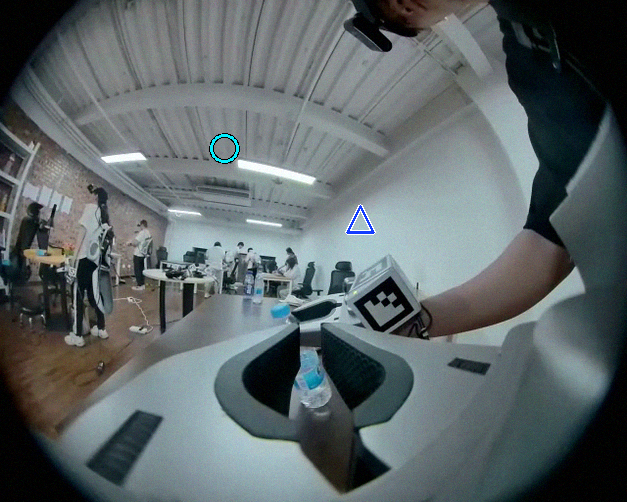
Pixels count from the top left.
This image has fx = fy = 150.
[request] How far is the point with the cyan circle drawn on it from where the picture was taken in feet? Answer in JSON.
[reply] {"estimate_ft": 7}
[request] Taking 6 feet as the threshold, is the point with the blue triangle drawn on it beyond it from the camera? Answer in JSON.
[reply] {"estimate": true}
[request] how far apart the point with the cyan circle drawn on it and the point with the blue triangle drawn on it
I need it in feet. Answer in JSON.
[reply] {"estimate_ft": 10}
